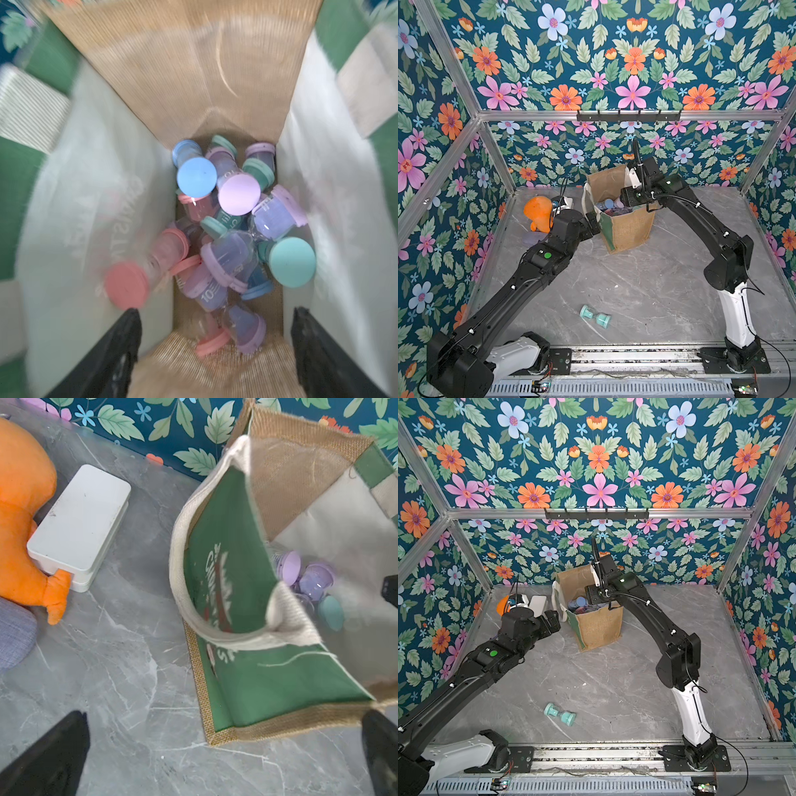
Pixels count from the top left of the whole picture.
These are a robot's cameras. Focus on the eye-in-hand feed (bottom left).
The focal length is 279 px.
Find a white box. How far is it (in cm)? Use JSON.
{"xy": [81, 523], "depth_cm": 32.6}
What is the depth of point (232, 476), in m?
0.22
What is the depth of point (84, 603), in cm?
33.8
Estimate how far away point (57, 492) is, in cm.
39.0
